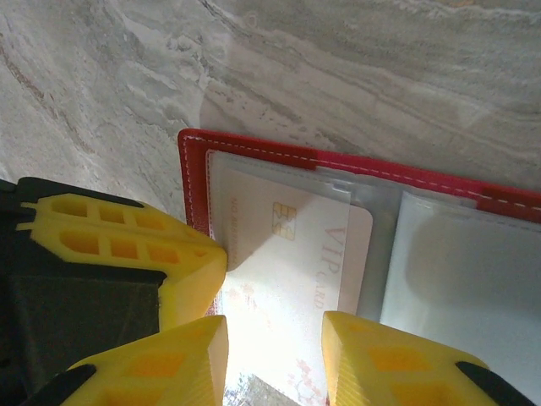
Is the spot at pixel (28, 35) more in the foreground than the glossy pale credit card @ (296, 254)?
Nope

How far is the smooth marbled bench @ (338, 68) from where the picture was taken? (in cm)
I'd estimate 8.8 centimetres.

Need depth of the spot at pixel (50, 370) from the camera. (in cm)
I'd estimate 8.4 centimetres.

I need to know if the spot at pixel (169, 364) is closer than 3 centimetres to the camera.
Nope

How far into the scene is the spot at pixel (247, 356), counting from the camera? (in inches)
The spot at pixel (247, 356) sits about 5.7 inches away.

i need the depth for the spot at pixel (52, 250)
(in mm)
The spot at pixel (52, 250) sits about 81 millimetres away.

